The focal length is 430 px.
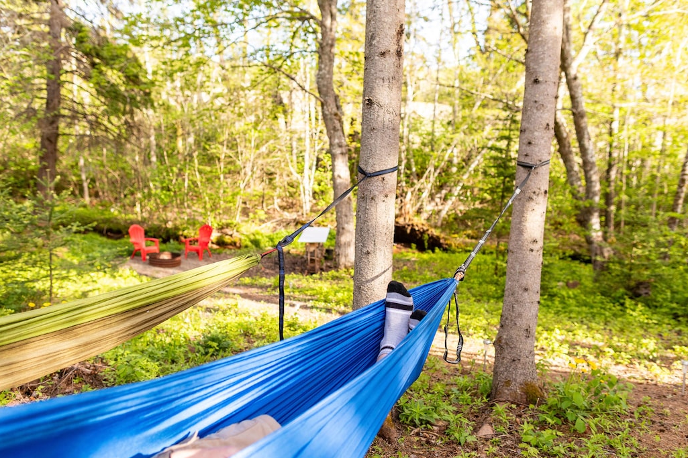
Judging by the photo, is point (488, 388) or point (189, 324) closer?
point (488, 388)

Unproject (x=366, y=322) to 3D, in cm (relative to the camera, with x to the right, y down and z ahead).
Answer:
(10, 40, 185)

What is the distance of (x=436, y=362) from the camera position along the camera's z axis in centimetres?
307

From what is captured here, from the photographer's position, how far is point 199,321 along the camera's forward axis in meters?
3.67

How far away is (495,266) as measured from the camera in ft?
19.4

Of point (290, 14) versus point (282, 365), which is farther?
point (290, 14)

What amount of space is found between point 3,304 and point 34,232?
627 mm

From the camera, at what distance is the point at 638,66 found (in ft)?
24.0

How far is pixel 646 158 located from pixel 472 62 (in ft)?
12.6

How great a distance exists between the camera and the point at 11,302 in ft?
10.9

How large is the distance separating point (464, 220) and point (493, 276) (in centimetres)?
108

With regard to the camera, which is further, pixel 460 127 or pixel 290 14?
pixel 460 127

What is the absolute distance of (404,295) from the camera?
1.91 m

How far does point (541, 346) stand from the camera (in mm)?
3506

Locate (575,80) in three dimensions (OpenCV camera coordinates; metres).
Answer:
(2.82, -1.82, 5.23)

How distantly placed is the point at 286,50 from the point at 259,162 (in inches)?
124

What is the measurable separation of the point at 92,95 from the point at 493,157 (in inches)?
238

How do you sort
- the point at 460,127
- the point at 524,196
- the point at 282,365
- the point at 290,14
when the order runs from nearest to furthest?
the point at 282,365, the point at 524,196, the point at 290,14, the point at 460,127

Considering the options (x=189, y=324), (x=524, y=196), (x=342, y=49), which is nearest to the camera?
(x=524, y=196)

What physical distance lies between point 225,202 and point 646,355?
7.24 m

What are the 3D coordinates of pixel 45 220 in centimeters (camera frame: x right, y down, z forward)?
(-229, -6, 332)

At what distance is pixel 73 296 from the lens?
4.04 meters

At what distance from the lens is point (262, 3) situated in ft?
19.6
